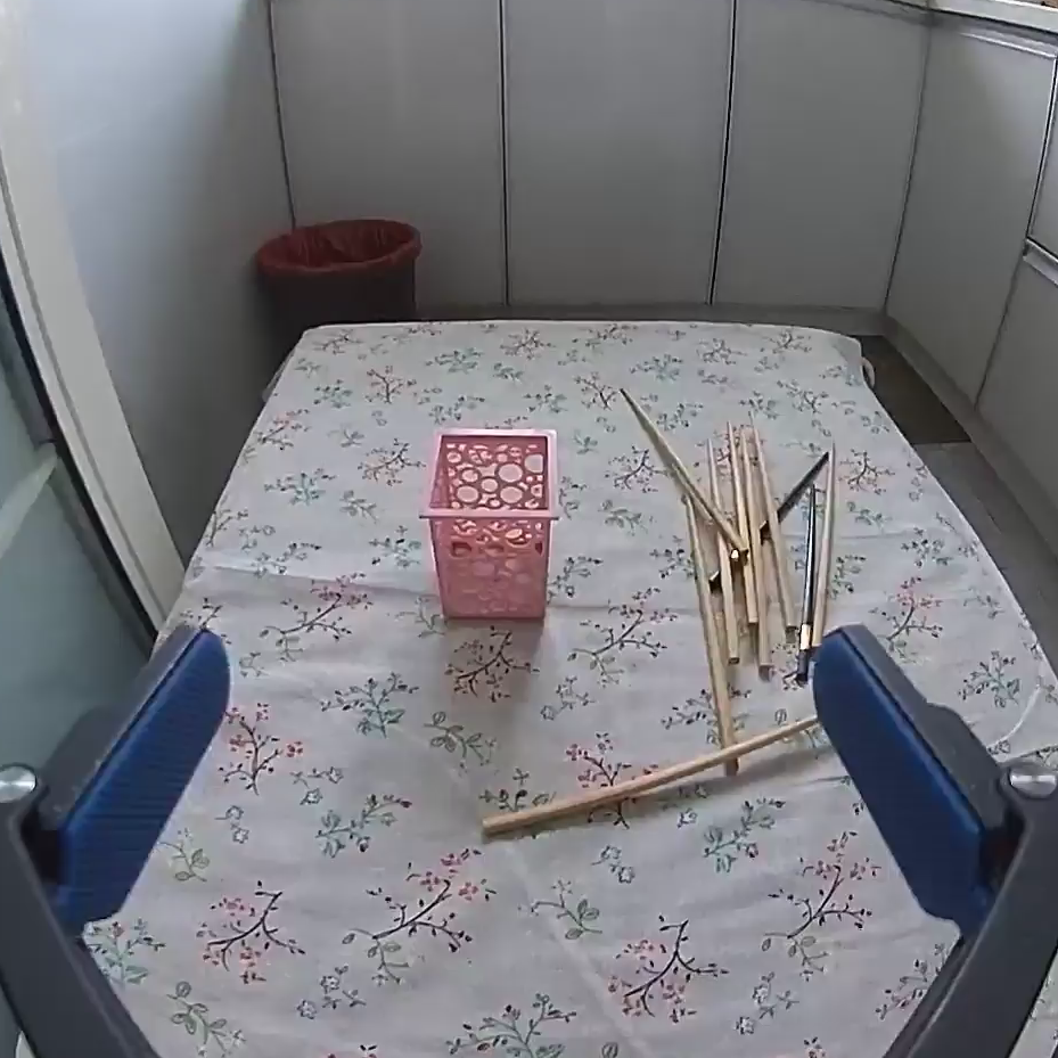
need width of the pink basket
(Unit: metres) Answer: 0.067
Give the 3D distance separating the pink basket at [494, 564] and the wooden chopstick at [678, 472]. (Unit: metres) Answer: 0.208
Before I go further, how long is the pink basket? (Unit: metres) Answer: 0.120
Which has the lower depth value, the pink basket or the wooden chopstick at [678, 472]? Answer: pink basket
